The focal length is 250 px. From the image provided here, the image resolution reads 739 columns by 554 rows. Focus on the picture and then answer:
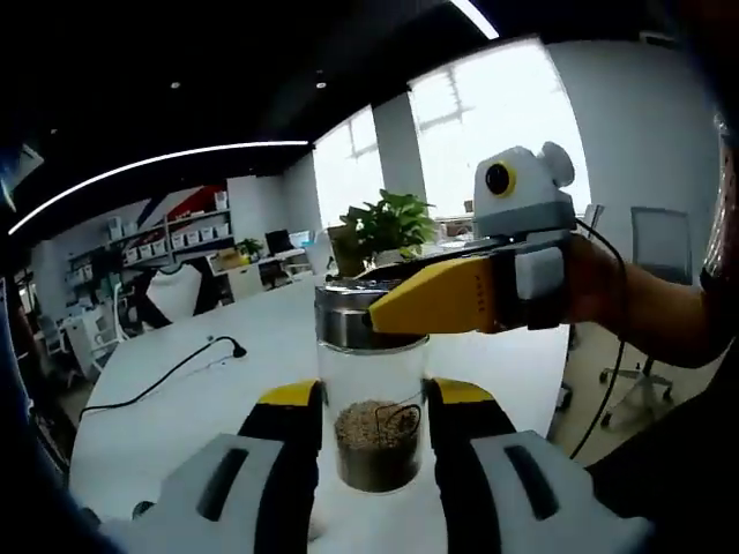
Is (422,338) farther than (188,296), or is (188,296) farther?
(188,296)

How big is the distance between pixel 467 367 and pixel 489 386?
0.061 meters

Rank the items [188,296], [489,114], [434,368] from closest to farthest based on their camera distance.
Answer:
[434,368] → [188,296] → [489,114]

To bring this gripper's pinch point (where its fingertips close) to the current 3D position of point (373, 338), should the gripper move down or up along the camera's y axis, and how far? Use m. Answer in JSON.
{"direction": "up", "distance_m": 0.027}

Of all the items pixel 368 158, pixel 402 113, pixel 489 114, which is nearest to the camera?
pixel 489 114

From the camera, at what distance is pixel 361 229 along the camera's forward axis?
953 mm

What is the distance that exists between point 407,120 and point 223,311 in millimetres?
2690

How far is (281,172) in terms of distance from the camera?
4957 mm

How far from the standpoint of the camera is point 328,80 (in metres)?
2.228

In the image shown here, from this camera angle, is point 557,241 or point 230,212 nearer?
point 557,241

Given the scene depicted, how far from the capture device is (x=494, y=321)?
0.284 feet

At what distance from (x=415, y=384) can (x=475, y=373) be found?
0.312 m

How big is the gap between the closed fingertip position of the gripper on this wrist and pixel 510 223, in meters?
0.131

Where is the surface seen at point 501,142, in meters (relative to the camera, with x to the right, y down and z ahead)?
(1.179, -1.254, 1.833)

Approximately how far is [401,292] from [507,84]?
263.7cm

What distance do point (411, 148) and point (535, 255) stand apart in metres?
2.835

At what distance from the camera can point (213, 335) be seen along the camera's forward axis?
0.633 meters

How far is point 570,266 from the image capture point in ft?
0.376

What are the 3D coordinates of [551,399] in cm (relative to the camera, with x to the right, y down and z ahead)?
(23.7, 17.0, 23.5)

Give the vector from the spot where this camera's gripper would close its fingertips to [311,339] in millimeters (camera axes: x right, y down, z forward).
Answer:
(-156, 106, 431)

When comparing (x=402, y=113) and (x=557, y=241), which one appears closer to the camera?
(x=557, y=241)

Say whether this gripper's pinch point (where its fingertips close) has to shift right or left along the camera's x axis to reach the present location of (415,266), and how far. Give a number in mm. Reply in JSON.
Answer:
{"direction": "right", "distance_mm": 27}

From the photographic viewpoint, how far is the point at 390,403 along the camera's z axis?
8.7 cm

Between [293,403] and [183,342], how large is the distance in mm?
804

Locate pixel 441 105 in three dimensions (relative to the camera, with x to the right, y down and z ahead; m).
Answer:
(0.702, -1.847, 2.114)

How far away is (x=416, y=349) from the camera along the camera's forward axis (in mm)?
92

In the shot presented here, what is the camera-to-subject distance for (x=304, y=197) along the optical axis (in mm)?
4527
